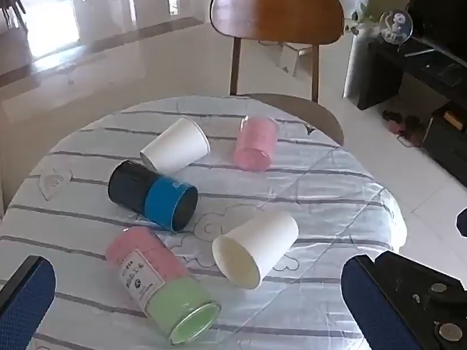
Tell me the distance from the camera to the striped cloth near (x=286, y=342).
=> ~323 millimeters
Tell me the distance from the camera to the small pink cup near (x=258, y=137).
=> ~501 millimeters
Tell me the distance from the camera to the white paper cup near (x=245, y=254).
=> ~353 millimeters
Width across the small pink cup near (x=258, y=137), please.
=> ~58 millimeters
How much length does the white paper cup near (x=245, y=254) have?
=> ~99 millimeters
